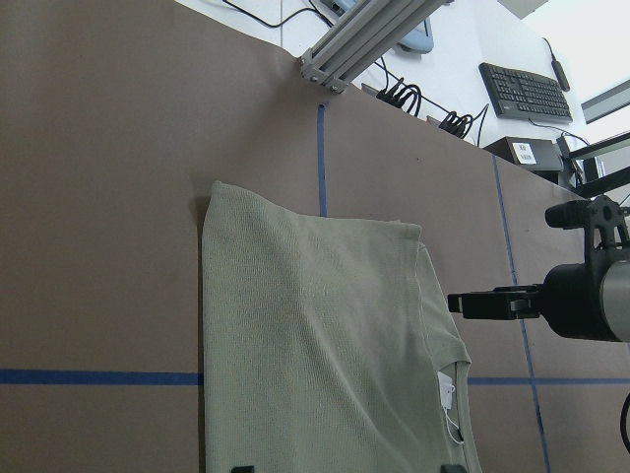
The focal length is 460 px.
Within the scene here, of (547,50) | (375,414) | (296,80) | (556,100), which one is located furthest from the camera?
(547,50)

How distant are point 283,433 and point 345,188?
297 millimetres

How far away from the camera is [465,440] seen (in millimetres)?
572

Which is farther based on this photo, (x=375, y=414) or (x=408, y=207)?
(x=408, y=207)

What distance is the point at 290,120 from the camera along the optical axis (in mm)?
559

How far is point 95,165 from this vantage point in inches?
15.79

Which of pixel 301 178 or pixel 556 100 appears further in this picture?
pixel 556 100

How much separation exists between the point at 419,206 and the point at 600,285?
0.993ft

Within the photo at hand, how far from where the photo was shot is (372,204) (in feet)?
1.980

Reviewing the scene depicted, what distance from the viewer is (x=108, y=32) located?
44.7cm

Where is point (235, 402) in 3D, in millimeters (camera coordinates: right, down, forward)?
(-71, 146, 409)

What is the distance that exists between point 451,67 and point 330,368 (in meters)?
0.852

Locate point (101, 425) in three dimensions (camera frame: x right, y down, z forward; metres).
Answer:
(-0.161, 0.140, 0.344)

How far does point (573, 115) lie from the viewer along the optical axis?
1455mm

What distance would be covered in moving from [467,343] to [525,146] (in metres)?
0.584

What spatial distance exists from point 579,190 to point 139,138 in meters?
1.147

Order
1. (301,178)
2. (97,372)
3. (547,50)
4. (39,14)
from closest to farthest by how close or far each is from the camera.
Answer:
(97,372) < (39,14) < (301,178) < (547,50)

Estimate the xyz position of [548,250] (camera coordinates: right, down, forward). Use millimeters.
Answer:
(440, 22, 864)

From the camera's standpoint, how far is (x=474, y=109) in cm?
107.6

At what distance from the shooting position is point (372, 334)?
0.533 m

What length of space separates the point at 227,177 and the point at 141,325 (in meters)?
0.176

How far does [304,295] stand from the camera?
0.492m

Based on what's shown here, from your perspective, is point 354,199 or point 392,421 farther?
point 354,199
